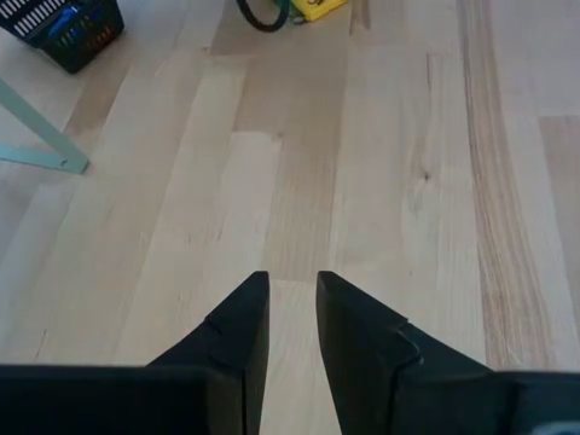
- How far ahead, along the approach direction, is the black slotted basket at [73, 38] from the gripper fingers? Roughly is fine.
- Projected onto the approach axis, the distance from the fingertips to the black slotted basket at [73, 38] comes to 367 millimetres.
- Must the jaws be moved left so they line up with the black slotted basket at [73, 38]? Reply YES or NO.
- YES
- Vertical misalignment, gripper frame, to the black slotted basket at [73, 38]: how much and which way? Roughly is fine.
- In the end effector frame, the vertical misalignment between the approach axis and the black slotted basket at [73, 38] is 99 millimetres up.
